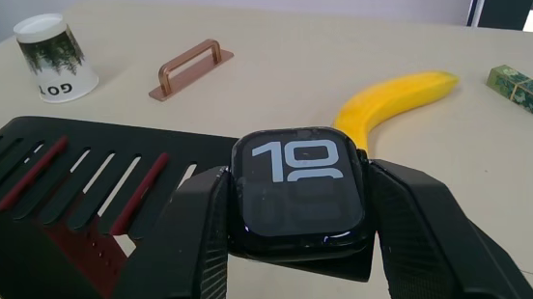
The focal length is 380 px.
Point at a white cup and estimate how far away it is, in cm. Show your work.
Pixel: (54, 55)
Edge pixels: (34, 16), (75, 99)
Size in pixels = √((75 − 34)² + (99 − 16)²) = 93 px
Physical size ≈ 11.1 cm
Distance from the camera = focal length × physical size ÷ size in pixels = 380 × 11.1 ÷ 93 = 45.4 cm
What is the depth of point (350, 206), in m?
0.089
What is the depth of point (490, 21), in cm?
68.4
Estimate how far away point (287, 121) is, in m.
0.414
